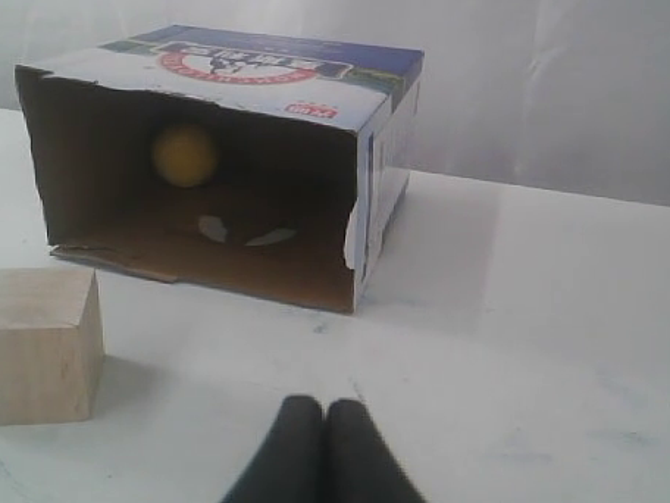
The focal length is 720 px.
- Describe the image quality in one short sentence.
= The image is somewhat soft and grainy, with the inside of the box in shadow.
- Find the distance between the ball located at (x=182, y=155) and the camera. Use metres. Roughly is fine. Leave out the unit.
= 0.60
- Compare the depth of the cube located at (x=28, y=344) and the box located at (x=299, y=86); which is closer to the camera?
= cube
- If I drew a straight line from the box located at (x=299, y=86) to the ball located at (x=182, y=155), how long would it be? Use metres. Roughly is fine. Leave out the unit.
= 0.17
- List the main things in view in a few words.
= open cardboard box, yellow ball, wooden block, dark gripper tips
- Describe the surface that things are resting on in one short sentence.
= It is a white surface with a few faint bluish marks.
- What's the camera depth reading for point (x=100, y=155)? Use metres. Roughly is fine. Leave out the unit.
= 0.54
